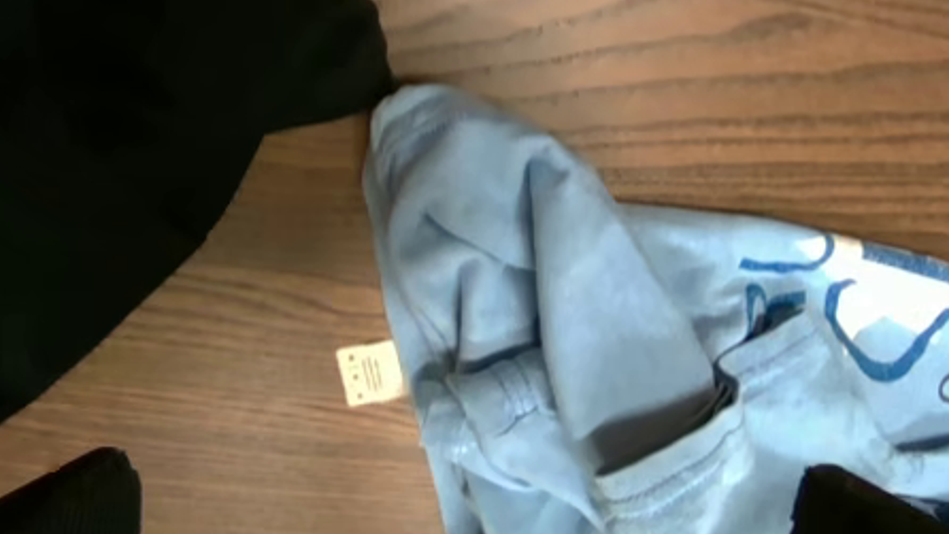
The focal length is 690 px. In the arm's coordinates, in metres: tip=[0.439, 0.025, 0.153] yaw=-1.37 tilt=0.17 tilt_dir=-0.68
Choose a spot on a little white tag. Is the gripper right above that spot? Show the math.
Little white tag: pixel (367, 371)
Going straight down, the gripper lands at: (416, 211)
Gap right in the picture ≈ -0.019 m
Gap up in the picture ≈ -0.076 m
Picture right, in the arm's axes = (cos(yaw), sin(yaw)) = (cos(-1.37), sin(-1.37)) = (0.199, -0.980)
Picture up, in the arm's axes = (-sin(yaw), cos(yaw)) = (0.980, 0.199)
Move = gap right × picture right + gap up × picture up = -0.019 × (0.199, -0.980) + (-0.076) × (0.980, 0.199) = (-0.078, 0.003) m
New position = tip + move = (0.439, 0.025) + (-0.078, 0.003) = (0.361, 0.028) m
Distance to move = √((-0.078)² + 0.003²) = 0.078 m
Lined up (within 0.02 m)? 0.078 ≥ 0.02, so no
